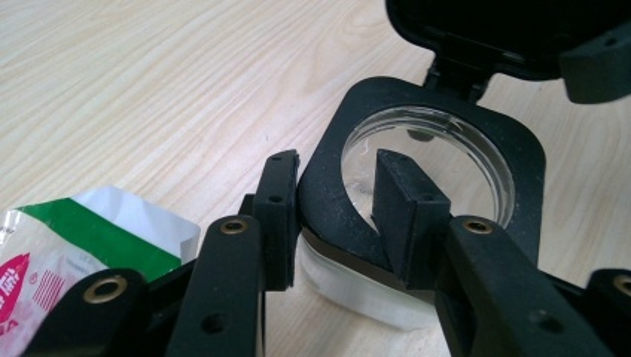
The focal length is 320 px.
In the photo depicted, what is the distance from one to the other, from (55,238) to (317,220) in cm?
9.1

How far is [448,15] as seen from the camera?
0.116 metres

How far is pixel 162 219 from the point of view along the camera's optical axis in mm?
96

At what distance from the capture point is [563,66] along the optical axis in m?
0.108

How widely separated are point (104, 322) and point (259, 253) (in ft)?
0.090

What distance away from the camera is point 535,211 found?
100mm

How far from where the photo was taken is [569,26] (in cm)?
10.3

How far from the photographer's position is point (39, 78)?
23.0 cm

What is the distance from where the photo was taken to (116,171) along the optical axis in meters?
0.195

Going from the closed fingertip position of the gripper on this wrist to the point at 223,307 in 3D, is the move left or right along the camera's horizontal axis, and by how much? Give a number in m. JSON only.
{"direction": "left", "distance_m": 0.025}

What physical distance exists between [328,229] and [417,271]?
0.98 inches

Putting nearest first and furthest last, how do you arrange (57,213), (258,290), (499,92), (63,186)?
(258,290) → (57,213) → (63,186) → (499,92)

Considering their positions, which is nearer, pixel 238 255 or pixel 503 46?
pixel 238 255

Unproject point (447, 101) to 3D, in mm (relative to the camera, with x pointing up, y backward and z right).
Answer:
(30, -124, 51)

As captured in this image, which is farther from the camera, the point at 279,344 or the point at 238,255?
the point at 279,344

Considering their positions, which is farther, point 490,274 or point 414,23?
point 414,23

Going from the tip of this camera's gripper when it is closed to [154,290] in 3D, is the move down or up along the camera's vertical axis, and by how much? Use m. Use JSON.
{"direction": "down", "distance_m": 0.020}

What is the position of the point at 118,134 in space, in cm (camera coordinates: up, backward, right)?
(2.9, -20.8, -12.8)

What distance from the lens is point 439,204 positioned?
0.076 metres

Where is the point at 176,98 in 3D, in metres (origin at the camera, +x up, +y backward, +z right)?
(0.056, -0.225, -0.097)

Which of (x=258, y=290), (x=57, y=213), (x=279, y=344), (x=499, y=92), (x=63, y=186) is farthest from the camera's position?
(x=499, y=92)

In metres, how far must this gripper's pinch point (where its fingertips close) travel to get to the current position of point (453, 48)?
0.070

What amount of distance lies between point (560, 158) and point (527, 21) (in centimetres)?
14.7

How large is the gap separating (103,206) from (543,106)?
11.02 inches

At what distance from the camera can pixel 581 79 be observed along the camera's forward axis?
10.4cm

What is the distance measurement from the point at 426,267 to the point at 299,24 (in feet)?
0.814

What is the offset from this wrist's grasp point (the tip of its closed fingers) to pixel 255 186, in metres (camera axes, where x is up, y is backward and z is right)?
(-0.003, -0.082, -0.046)
